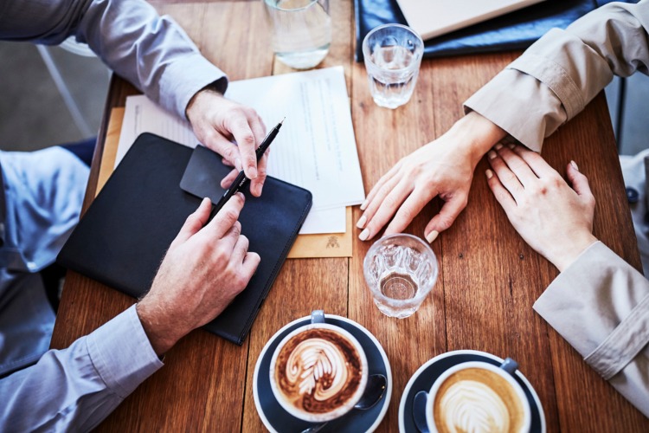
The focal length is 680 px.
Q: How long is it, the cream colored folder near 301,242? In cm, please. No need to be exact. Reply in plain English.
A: My estimate is 31 cm.
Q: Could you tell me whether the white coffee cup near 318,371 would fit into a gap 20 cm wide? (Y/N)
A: Y
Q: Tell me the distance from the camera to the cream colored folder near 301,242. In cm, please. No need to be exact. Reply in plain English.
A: Looks like 78 cm.
